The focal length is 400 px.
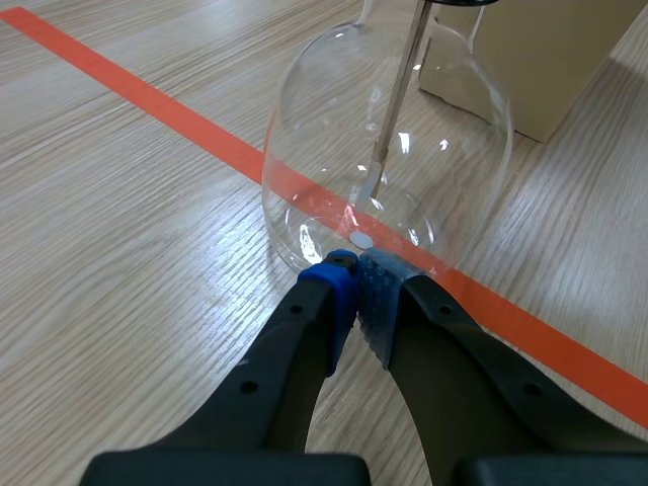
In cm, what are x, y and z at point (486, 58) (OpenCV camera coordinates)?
(9.9, -12.1, 24.6)

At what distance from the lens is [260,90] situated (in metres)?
0.260

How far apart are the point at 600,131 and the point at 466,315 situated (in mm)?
266

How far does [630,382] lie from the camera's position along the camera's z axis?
0.549 ft

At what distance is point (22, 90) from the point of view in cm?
23.7

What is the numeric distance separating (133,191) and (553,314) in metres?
0.212

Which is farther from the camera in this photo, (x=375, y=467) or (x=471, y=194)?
(x=471, y=194)

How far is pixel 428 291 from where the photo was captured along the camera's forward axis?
0.323ft

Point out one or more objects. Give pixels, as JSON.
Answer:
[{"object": "thin rod", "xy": [396, 101]}, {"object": "flask", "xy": [324, 133]}]

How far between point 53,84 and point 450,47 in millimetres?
248

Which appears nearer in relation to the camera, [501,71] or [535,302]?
[535,302]

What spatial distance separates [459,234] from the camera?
20.6 cm

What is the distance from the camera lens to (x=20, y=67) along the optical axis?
250mm

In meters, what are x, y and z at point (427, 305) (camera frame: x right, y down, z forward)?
(0.023, 0.012, 0.093)

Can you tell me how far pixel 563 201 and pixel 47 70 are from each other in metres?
0.329

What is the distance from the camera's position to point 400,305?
0.338 feet

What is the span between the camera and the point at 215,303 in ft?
0.555

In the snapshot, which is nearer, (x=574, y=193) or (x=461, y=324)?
(x=461, y=324)
